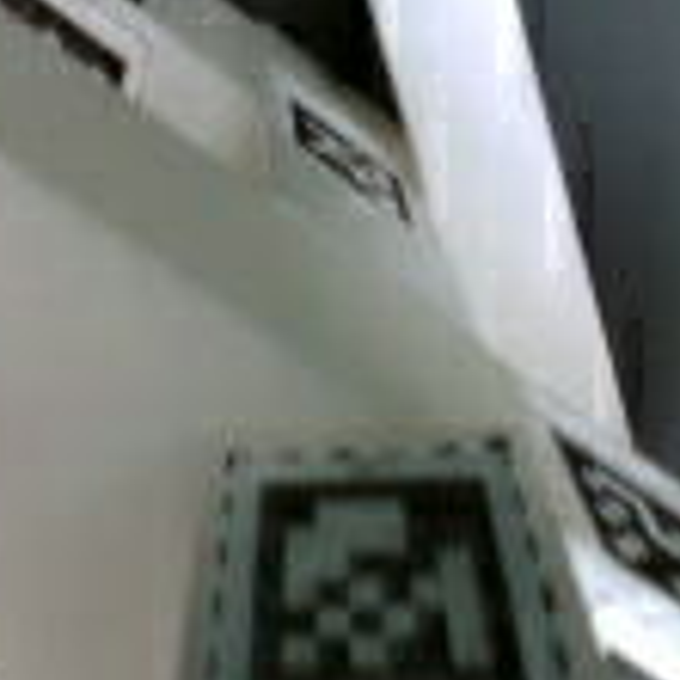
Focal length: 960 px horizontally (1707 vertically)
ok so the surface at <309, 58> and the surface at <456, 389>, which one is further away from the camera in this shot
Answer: the surface at <309, 58>
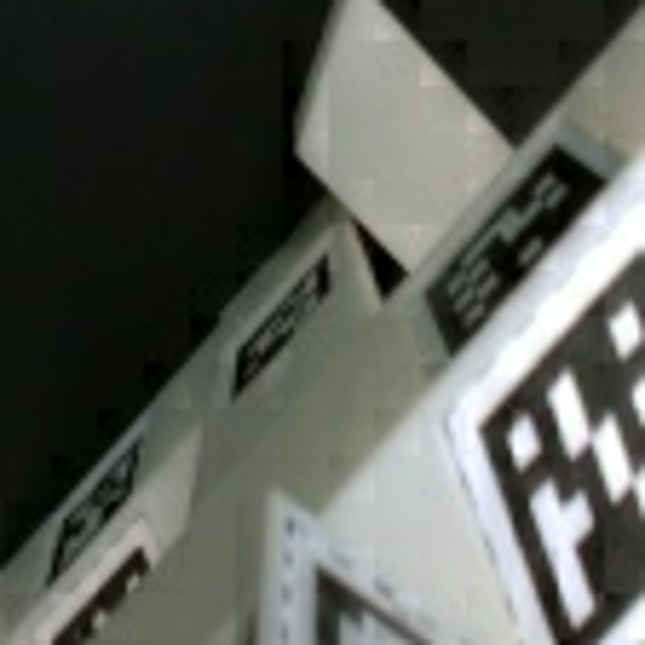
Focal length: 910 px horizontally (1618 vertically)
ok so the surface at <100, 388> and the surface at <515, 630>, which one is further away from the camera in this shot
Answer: the surface at <100, 388>
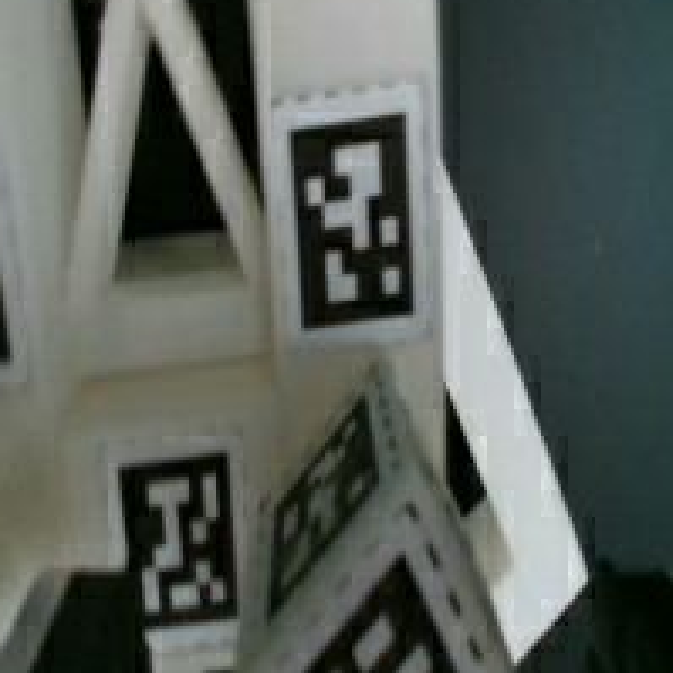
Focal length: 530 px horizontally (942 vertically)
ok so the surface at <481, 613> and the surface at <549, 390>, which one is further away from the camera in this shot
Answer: the surface at <549, 390>
